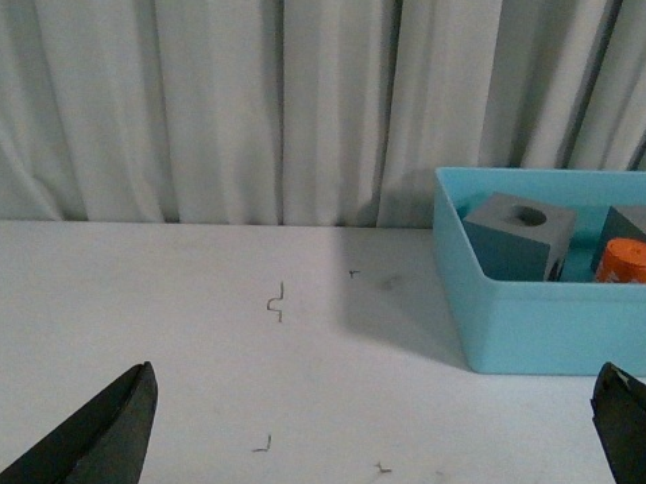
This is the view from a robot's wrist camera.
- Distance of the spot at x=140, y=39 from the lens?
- Roughly 57.3 cm
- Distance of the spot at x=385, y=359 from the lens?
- Roughly 48.7 cm
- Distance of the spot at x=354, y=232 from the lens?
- Roughly 69.0 cm
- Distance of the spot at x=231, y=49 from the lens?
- Roughly 57.2 cm
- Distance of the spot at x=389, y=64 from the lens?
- Roughly 59.1 cm
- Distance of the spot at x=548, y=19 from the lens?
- Roughly 57.7 cm
